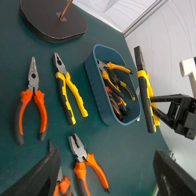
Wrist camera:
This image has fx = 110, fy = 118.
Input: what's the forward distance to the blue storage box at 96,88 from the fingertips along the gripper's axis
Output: 9.1 inches
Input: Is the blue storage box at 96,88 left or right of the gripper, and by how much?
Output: left: 1.2 inches
